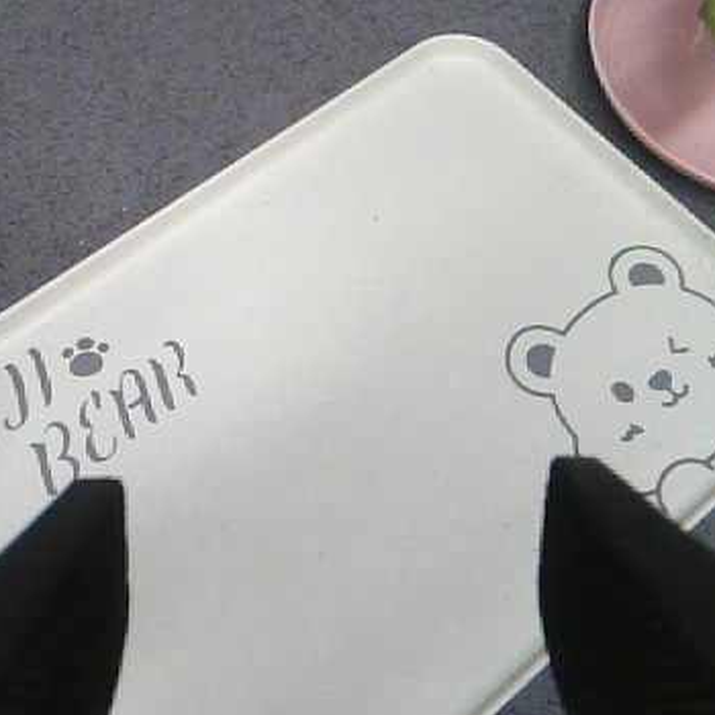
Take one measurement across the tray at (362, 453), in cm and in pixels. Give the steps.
Actual span ≈ 26.6 cm
Edges: (168, 208), (534, 671)
Span in the image = sqrt((534 - 168)^2 + (671 - 208)^2) = 590 px
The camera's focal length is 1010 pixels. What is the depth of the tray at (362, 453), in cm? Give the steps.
Distance = focal length * actual span / span in the image = 1010 * 26.6 / 590 = 45.5 cm
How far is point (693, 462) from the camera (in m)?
0.445
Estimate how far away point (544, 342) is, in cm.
47.1
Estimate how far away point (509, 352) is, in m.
0.468
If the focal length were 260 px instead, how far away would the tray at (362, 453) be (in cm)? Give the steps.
Distance = focal length * actual span / span in the image = 260 * 26.6 / 590 = 11.7 cm
